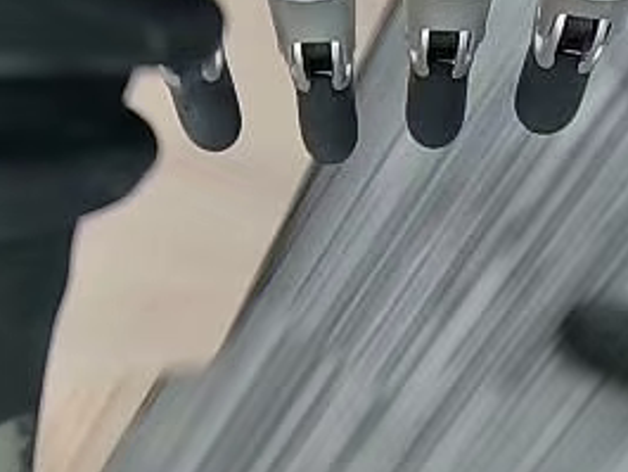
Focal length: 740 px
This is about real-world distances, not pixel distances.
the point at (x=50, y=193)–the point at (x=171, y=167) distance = 0.401 m
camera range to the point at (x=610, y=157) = 0.558 m
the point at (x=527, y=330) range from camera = 0.571 m
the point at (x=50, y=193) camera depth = 0.062 m
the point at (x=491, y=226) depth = 0.584 m
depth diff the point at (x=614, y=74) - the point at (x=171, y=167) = 0.104 m
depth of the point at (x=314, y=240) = 0.630 m
